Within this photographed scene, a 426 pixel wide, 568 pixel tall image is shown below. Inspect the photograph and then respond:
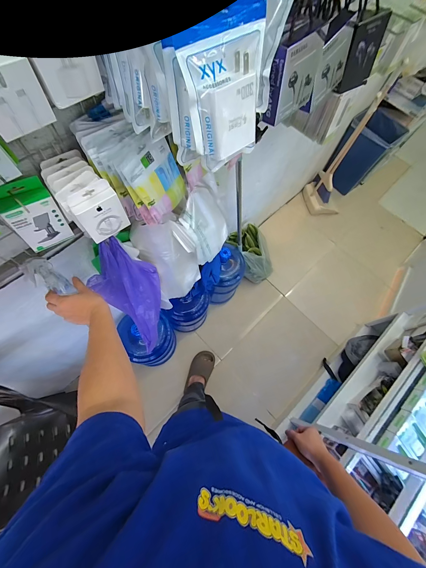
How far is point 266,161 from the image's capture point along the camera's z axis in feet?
3.752

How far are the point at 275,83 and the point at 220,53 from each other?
15.2 cm

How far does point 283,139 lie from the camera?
1.077 metres

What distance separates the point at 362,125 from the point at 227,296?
1229mm

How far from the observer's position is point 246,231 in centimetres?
143.0

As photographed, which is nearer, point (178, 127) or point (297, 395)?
point (178, 127)

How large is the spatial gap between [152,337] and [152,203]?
48.2 cm

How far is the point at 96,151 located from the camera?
0.383 m

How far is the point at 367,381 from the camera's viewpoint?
1045 millimetres

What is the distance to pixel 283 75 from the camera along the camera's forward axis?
0.312 metres

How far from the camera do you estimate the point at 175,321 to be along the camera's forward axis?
121.8 centimetres

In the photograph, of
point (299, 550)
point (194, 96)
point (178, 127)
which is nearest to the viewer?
point (299, 550)

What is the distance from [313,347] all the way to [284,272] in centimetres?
57.0

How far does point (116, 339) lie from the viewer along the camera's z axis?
0.492m

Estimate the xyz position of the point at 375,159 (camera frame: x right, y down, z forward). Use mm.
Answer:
(1093, -835, 1603)

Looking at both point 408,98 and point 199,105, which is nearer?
point 199,105

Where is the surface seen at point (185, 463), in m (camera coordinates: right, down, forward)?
(-0.027, 0.176, 0.234)

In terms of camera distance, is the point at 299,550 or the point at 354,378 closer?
the point at 299,550

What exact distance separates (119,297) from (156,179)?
424 mm

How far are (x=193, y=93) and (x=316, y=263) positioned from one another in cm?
170.3

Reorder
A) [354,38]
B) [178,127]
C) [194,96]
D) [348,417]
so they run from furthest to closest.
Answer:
[348,417], [354,38], [178,127], [194,96]

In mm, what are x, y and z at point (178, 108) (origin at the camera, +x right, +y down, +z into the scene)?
(-36, -185, 252)

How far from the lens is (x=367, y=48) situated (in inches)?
16.41
